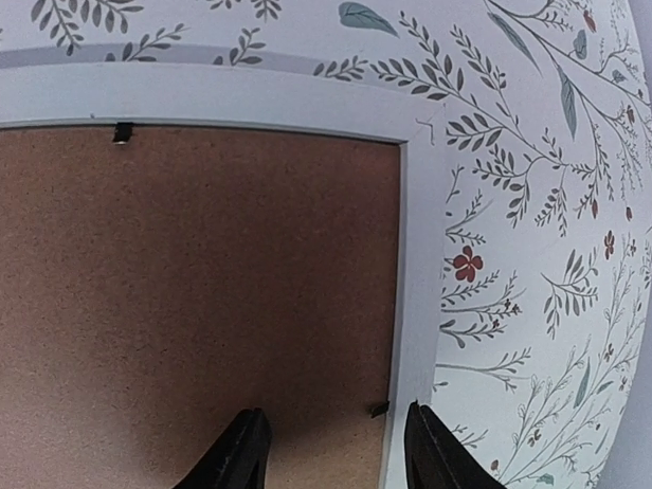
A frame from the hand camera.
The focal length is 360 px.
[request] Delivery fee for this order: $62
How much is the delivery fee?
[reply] $62
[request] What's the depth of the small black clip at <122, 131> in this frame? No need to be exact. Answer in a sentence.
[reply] I'd say 8 cm.
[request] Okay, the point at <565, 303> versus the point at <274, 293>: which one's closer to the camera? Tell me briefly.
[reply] Going with the point at <274, 293>.
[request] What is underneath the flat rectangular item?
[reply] A white cloth printed with leaves and flowers is under it.
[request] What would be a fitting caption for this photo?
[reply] A gripper hovers over a brown panel with a white frame on leafy, floral fabric.
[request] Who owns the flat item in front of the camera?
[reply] The photo can't show that.
